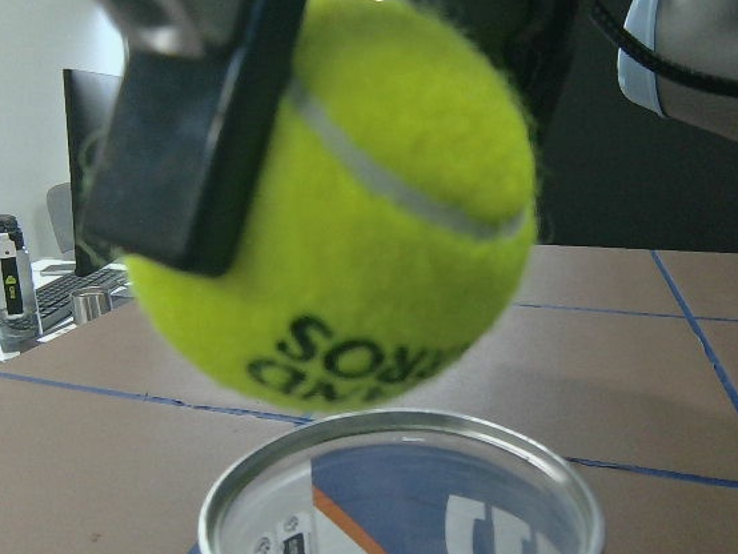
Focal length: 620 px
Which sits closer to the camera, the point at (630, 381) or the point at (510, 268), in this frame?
The point at (510, 268)
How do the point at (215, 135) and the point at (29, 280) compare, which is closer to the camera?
The point at (215, 135)
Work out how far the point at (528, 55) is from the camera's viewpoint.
0.194 meters
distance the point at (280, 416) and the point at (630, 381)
0.369 meters
